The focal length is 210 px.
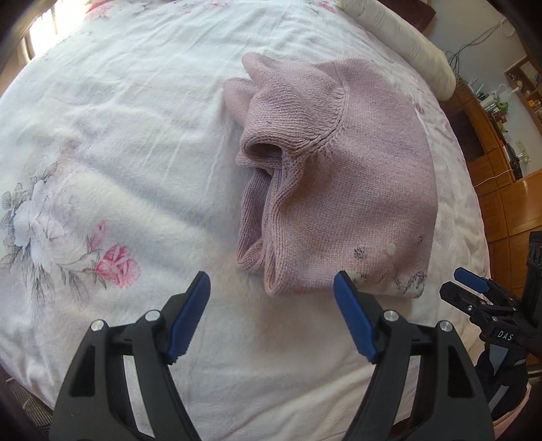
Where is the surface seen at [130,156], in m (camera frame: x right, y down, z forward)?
(-0.139, -0.065, 0.162)

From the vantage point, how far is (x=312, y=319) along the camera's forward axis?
6.90 inches

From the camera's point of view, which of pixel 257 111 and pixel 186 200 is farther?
pixel 186 200

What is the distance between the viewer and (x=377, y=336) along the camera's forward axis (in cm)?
6.4

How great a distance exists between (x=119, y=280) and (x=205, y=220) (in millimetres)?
95

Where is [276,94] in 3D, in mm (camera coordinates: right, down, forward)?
(3, -98, 138)

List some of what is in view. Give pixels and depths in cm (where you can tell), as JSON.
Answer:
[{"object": "white bolster", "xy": [406, 40]}, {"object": "white floral bedspread", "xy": [118, 152], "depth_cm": 15.9}, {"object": "pink knitted sweater", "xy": [338, 176], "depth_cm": 15.7}]

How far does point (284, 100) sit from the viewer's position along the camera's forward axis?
0.137 m

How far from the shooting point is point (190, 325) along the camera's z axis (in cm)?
7.8

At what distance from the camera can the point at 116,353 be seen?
0.053 m

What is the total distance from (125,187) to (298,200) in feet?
0.508

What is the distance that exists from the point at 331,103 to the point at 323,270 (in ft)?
0.514

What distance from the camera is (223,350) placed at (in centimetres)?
14.7

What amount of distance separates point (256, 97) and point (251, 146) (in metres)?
0.047

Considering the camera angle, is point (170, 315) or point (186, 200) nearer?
point (170, 315)

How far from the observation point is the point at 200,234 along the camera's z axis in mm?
165

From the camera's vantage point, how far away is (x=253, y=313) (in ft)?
0.537

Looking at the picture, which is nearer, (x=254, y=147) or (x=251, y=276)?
(x=254, y=147)
